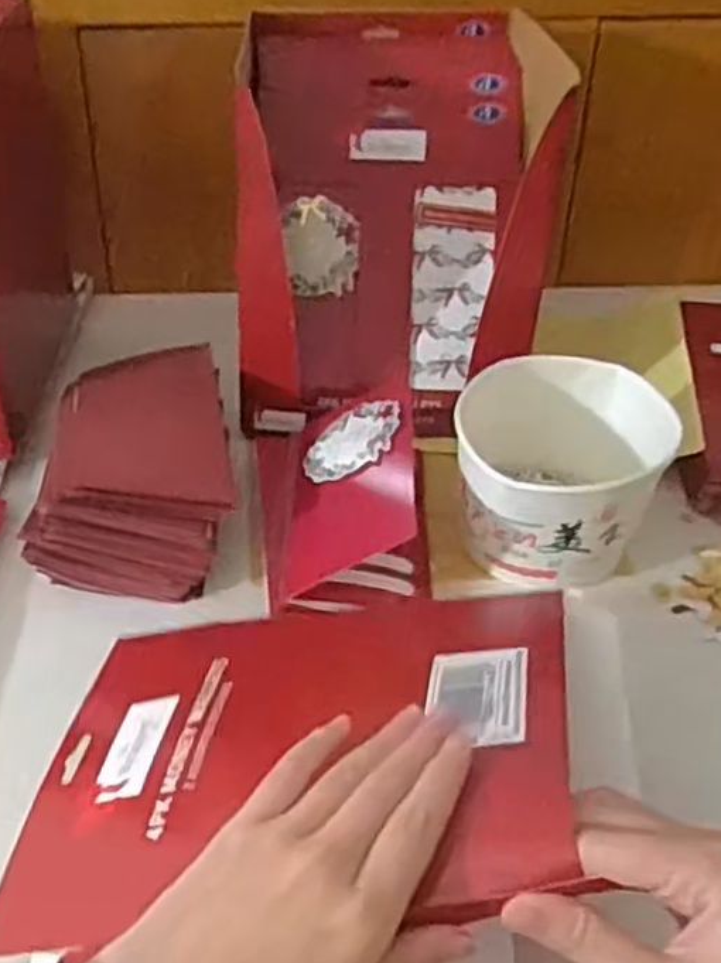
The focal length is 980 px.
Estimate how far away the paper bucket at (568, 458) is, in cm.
59.9
